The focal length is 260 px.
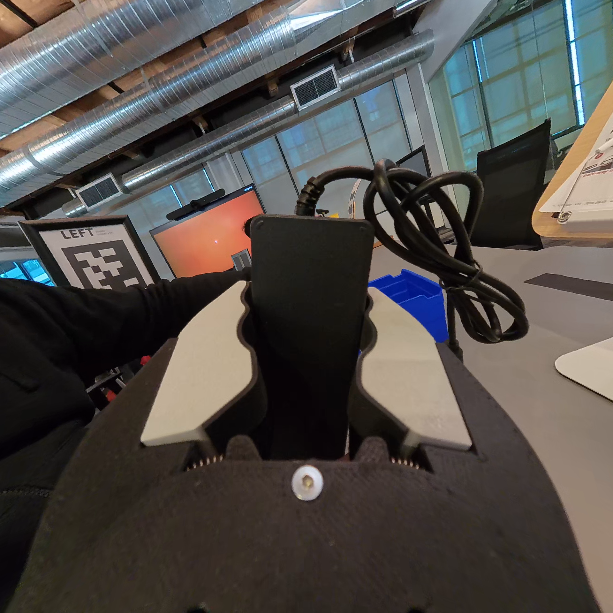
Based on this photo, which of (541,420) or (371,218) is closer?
(371,218)

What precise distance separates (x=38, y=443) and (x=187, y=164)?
193.82 inches

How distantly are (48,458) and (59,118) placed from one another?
4.33 m

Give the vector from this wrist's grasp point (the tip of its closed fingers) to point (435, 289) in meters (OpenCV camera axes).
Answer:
(0.227, -0.020, 0.311)

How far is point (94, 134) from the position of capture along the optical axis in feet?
9.17

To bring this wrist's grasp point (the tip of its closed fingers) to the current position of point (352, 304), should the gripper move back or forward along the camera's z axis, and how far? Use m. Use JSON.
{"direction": "back", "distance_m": 0.038}

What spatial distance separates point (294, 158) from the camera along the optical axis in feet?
15.69

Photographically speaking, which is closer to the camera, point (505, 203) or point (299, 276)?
point (299, 276)

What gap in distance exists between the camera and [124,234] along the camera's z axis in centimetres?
76.2

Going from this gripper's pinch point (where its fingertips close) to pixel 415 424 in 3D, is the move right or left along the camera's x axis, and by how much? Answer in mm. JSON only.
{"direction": "right", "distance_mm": 27}

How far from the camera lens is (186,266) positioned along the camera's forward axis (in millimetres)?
3824

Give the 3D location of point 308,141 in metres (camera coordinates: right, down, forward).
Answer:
(0.038, -3.015, 4.711)

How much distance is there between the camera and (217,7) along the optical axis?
6.746ft

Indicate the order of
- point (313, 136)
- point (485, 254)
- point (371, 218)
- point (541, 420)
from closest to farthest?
1. point (371, 218)
2. point (541, 420)
3. point (485, 254)
4. point (313, 136)

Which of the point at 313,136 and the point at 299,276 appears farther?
the point at 313,136

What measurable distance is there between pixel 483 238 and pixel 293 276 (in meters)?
1.47

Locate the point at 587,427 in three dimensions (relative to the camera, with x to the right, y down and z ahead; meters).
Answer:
(0.265, 0.115, 0.243)

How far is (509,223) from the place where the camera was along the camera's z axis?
1.08 m

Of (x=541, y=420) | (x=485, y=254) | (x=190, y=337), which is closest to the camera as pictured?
(x=190, y=337)

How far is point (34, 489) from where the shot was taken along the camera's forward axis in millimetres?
235

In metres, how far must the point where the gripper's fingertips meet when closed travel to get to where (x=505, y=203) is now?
1.37

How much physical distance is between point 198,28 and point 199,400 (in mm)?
3270

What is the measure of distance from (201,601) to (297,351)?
0.265 ft

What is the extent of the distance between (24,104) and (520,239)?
375.8cm

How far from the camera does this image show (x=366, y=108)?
454.1cm

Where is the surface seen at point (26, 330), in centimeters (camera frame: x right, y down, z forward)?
(-36.3, 3.1, 33.4)

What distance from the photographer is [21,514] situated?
0.22 meters
